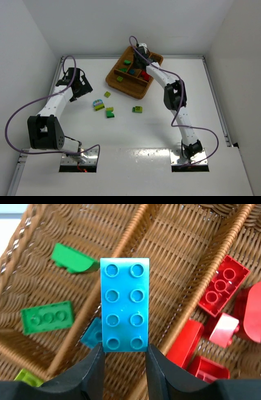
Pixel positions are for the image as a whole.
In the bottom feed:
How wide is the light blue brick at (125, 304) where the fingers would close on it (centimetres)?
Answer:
About 3.2 centimetres.
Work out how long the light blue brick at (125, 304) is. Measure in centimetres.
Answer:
About 6.3 centimetres.
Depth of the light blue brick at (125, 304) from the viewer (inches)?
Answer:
About 5.1 inches.
